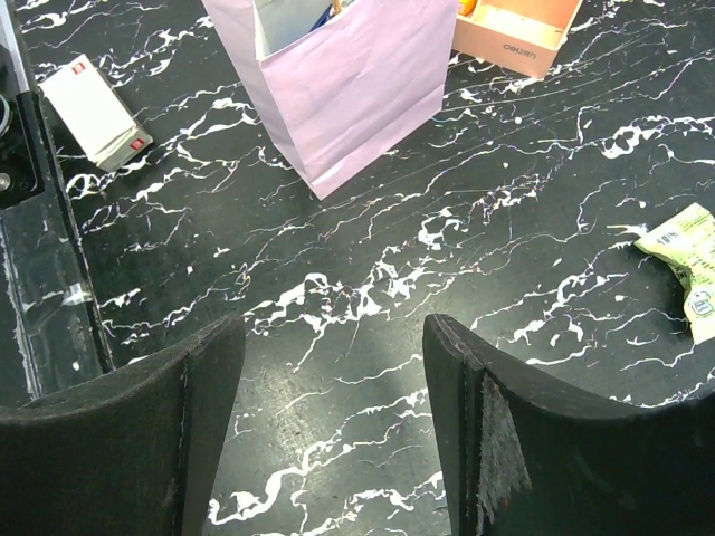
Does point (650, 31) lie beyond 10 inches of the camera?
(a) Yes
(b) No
a

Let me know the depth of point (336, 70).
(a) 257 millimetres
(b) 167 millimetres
a

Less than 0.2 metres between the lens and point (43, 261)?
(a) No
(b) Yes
a

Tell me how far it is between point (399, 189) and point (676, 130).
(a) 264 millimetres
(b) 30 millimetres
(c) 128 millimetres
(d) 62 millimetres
a

